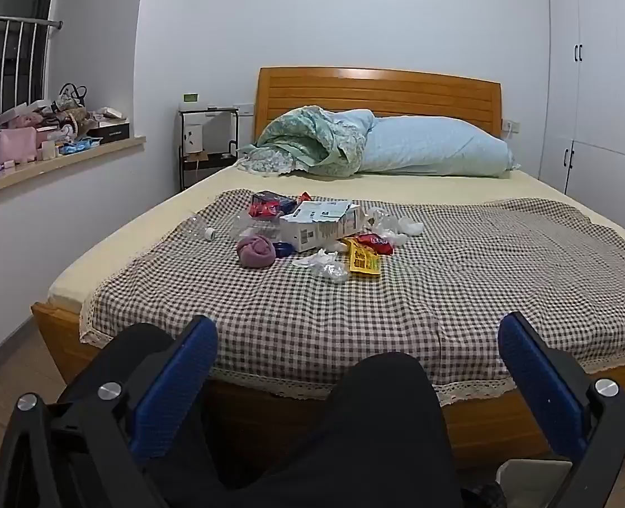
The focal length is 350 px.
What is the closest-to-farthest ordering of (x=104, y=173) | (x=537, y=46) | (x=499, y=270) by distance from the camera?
1. (x=499, y=270)
2. (x=104, y=173)
3. (x=537, y=46)

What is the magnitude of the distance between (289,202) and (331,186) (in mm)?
524

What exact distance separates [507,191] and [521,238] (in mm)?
597

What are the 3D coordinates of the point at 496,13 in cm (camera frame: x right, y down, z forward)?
(132.3, -178.3, 182.6)

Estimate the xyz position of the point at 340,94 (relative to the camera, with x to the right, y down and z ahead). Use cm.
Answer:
(16.8, -107.4, 215.3)

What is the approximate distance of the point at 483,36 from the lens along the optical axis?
1.921 metres

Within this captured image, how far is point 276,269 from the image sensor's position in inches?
26.87

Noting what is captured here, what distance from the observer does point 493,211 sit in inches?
43.09

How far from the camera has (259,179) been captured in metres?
1.476

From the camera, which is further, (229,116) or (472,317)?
(229,116)

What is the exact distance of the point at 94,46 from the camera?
1.520m

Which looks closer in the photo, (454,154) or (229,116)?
(454,154)

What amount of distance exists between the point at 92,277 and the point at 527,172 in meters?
2.814

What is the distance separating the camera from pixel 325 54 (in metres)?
2.123

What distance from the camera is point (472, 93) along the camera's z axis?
6.736ft

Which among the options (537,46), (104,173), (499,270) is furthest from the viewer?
(537,46)

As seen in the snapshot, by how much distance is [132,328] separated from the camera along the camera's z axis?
17.97 inches

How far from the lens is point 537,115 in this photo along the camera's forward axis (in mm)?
2100

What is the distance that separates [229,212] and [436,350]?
2.375ft

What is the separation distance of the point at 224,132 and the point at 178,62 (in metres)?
0.635

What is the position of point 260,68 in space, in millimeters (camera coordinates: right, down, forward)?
(-406, -1305, 2192)

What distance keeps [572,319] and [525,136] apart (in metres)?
2.301
